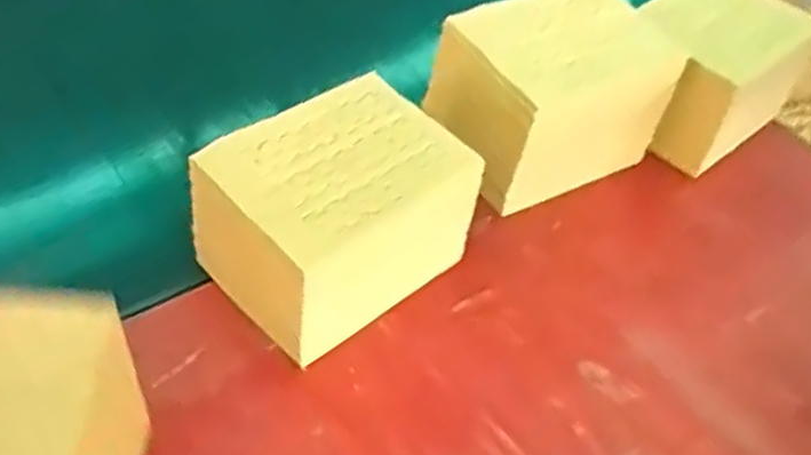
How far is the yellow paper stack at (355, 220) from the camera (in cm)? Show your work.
Edge pixels: (218, 287), (446, 129)
Physical size ≈ 19.0 cm
Apparent size = √((446 - 218)² + (287 - 129)²) = 277 px
Focal length ≈ 880 px
Depth = focal length × physical size / apparent size = 880 × 19.0 / 277 = 60.4 cm
